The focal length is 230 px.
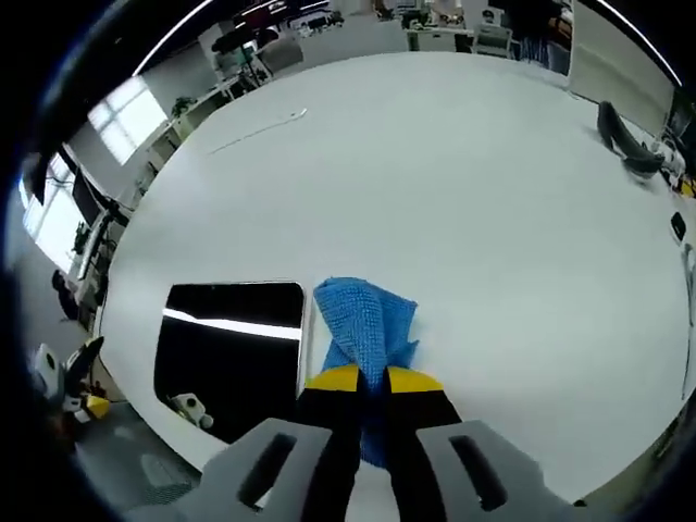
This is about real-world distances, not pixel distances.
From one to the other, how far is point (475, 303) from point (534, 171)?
0.649ft

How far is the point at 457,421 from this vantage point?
0.188 feet

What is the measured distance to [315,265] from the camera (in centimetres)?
20.0

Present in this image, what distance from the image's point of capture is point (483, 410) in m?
0.12

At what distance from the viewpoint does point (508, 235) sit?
0.571 feet

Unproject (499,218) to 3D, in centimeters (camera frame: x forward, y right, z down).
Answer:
(18.4, 13.0, -4.4)

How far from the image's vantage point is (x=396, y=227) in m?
0.20

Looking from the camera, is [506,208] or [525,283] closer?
[525,283]

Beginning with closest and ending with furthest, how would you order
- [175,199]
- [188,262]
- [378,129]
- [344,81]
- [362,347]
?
[362,347] → [188,262] → [378,129] → [175,199] → [344,81]

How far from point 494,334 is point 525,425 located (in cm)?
8.1

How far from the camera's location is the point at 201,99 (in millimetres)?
2150

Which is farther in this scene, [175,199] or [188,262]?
[175,199]

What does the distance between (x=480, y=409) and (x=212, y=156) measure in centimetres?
65.2

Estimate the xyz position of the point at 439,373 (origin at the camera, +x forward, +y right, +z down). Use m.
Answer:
(0.139, 0.054, 0.076)

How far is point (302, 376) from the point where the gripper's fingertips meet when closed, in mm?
66

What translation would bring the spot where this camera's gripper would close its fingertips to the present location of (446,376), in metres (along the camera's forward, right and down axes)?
(0.009, 0.048, 0.023)

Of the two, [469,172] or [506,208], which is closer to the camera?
[506,208]

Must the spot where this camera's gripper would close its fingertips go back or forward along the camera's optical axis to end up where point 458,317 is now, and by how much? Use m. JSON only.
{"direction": "forward", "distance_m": 0.026}

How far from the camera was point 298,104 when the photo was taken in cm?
43.0

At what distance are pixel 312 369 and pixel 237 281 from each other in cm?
12.4

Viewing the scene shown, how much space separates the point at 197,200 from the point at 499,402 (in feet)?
1.65

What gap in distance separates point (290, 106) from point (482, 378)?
615 mm

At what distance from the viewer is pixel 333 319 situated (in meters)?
0.11

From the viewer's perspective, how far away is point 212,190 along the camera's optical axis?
0.33 metres

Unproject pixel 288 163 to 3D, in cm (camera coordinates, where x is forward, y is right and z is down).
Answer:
(29.6, -10.5, -14.6)

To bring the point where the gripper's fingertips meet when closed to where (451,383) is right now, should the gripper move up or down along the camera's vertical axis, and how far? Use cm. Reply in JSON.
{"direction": "down", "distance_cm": 2.7}

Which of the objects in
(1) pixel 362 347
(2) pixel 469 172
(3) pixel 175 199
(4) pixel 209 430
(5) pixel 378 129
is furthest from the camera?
(3) pixel 175 199
